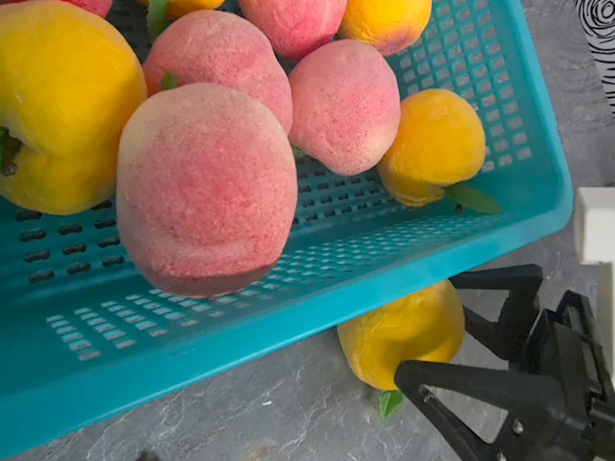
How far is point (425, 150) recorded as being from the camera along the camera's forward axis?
0.964ft

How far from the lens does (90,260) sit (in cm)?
23.8

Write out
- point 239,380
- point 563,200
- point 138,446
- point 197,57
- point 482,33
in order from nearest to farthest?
point 197,57 < point 138,446 < point 239,380 < point 563,200 < point 482,33

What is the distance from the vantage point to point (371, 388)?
314 mm

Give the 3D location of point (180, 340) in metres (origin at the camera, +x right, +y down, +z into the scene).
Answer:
(-0.039, 0.032, 0.155)

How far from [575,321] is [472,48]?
0.633ft

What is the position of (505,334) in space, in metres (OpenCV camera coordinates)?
(0.139, 0.067, 0.315)

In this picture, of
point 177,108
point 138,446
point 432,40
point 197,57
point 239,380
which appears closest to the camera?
point 177,108

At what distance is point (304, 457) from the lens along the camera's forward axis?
281mm

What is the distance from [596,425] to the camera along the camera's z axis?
210 mm

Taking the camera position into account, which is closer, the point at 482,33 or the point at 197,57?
the point at 197,57

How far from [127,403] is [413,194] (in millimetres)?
224

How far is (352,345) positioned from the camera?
279 millimetres

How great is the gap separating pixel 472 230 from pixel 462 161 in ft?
0.17

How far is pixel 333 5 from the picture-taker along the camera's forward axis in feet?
0.90

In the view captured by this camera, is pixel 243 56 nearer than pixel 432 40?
Yes

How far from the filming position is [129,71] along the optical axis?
19.3cm

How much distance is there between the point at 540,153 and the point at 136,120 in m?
0.26

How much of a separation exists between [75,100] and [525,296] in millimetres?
277

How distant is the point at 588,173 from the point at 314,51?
0.43 m

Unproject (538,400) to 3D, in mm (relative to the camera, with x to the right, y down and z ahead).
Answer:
(106, 73, 208)

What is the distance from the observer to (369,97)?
258 millimetres

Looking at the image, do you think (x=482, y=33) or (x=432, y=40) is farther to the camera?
(x=432, y=40)
